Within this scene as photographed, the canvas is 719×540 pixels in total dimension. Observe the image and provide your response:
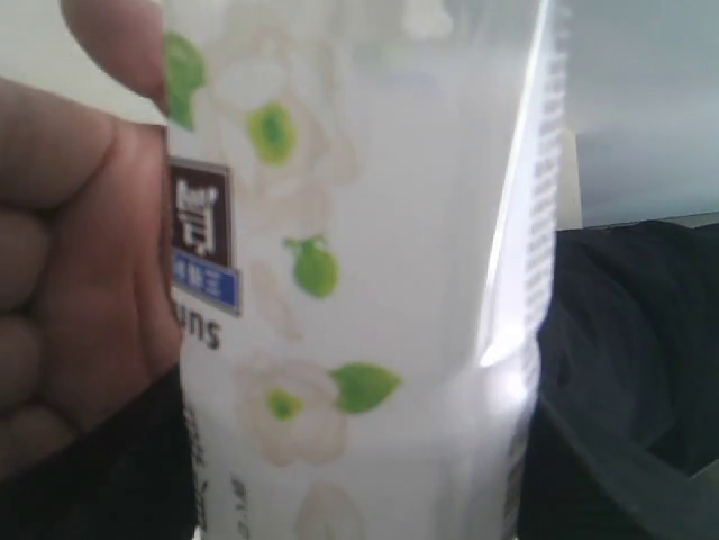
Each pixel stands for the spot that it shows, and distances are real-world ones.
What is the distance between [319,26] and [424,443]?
0.055 meters

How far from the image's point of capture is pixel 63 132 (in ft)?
0.310

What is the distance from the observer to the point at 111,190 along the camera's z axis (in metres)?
0.101

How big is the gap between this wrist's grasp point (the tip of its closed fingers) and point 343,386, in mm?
49

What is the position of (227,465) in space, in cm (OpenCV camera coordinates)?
(-1.9, 3.3, 8.3)

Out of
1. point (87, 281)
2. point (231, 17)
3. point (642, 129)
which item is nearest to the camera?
point (231, 17)

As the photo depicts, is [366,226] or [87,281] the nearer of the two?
[366,226]

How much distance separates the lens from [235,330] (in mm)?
75

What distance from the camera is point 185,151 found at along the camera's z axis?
0.238 ft

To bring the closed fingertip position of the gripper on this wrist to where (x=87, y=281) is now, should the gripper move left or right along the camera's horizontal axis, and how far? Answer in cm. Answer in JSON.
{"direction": "left", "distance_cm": 5.2}

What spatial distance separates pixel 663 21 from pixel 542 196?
1.375ft

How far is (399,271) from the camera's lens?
0.224 ft

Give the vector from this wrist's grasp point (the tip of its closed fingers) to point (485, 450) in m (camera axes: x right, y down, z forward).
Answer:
(0.017, -0.002, -0.039)

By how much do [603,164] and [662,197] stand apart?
195mm

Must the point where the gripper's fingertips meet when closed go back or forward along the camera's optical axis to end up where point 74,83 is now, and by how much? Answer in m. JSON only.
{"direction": "forward", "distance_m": 0.066}

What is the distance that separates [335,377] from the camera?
72 millimetres

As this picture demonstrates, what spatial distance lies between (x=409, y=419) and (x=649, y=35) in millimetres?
454

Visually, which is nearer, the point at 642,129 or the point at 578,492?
the point at 578,492

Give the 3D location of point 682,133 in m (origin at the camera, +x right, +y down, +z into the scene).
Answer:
(0.359, -0.123, 0.617)

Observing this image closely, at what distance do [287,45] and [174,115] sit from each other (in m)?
0.020

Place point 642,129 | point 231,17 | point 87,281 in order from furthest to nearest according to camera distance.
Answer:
point 642,129, point 87,281, point 231,17

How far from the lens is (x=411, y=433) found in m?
0.075

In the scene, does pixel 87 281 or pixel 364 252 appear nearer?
pixel 364 252

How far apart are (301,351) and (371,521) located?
0.028 m

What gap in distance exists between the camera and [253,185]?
0.221 feet

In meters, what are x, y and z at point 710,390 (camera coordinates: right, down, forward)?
(0.273, 0.113, 0.432)

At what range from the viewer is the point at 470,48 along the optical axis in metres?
0.063
